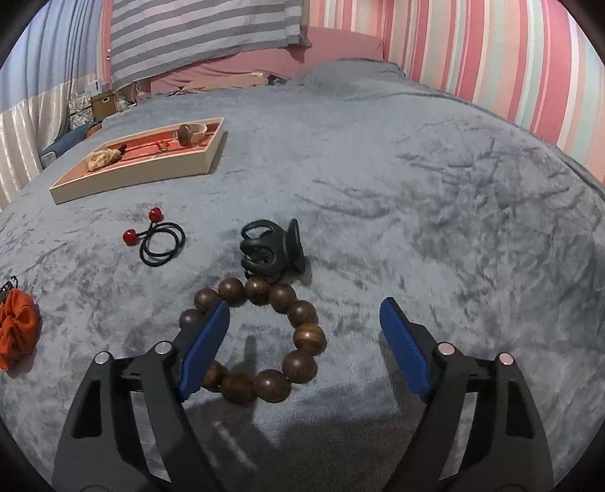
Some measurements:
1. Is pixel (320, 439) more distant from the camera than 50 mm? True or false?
true
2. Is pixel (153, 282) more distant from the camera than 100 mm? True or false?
true
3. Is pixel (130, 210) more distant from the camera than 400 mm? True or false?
false
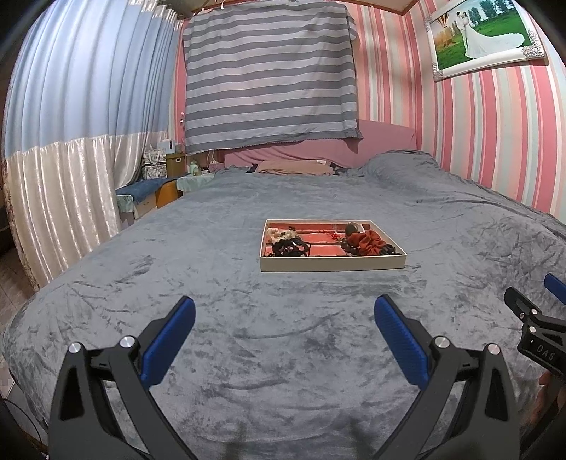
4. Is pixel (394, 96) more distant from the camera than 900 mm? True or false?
true
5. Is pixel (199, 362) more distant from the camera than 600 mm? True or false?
false
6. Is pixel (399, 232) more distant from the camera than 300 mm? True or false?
true
